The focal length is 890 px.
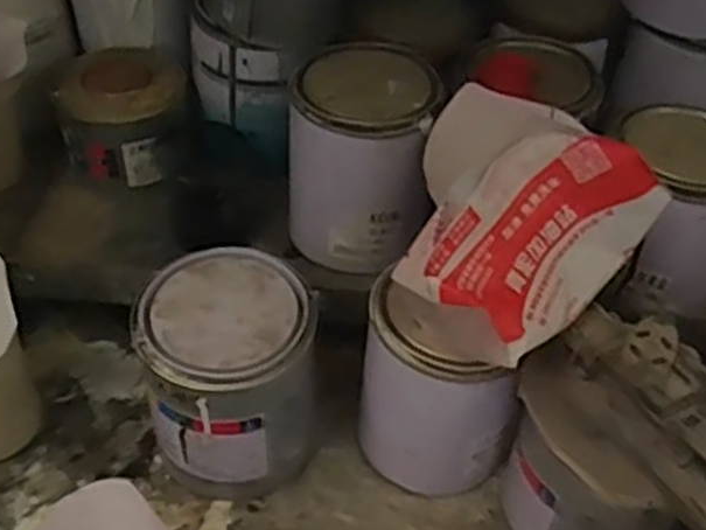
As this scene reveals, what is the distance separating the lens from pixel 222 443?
21.36 inches

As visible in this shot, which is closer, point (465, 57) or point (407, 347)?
point (407, 347)

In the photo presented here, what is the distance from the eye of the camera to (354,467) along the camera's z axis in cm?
61.4

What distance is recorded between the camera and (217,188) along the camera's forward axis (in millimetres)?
690

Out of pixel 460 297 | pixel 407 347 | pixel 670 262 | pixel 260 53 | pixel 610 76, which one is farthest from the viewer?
pixel 610 76

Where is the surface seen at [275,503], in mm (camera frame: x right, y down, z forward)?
(-51, 158, 591)

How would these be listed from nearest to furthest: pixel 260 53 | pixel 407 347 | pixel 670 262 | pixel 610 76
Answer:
pixel 407 347
pixel 670 262
pixel 260 53
pixel 610 76

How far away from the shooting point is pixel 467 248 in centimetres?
47.6

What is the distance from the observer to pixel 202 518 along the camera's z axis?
583 mm

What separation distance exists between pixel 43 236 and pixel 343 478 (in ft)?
0.928

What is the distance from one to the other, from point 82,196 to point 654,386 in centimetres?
43.8

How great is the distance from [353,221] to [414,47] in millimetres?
144

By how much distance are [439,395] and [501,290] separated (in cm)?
9.1

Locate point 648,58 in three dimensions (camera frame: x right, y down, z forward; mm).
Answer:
(241, -168, 725)

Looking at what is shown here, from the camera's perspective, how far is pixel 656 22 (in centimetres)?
69.8

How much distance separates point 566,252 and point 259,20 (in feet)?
0.914

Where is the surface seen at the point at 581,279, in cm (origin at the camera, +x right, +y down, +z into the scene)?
(13.0, 0.8, 50.5)

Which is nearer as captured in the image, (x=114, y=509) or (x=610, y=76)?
(x=114, y=509)

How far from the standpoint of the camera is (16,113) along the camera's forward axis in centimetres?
69.9

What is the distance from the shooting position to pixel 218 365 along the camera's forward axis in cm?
51.0

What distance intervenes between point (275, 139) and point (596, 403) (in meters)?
0.337

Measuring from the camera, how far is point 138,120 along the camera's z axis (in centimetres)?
66.0

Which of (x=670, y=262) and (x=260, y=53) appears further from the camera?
(x=260, y=53)
